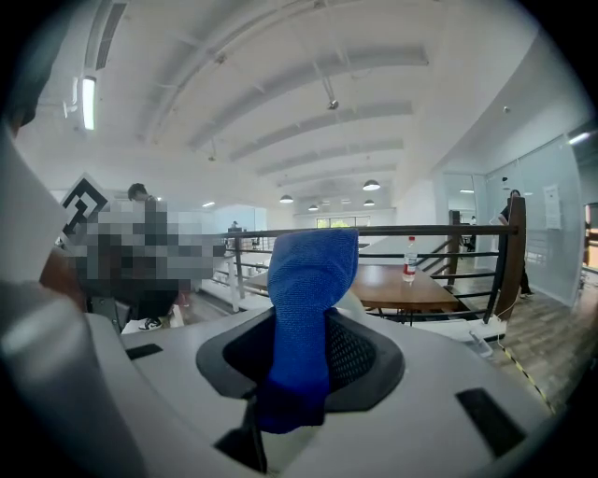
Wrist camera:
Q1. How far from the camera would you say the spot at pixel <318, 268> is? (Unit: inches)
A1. 3.8 inches

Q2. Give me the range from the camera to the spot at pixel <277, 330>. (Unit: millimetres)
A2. 83 millimetres

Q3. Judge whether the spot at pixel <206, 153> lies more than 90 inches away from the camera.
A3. yep

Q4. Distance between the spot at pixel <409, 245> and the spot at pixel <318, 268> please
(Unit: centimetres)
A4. 72.2 centimetres

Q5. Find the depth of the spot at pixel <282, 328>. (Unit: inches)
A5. 3.2 inches

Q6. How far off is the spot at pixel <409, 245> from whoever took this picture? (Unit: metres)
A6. 0.591 metres

